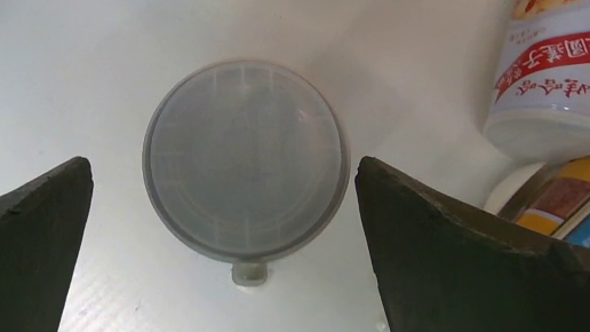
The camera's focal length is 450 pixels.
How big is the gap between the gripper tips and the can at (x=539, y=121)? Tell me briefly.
18.0 cm.

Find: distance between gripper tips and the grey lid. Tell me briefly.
Around 1.4 cm to the grey lid.

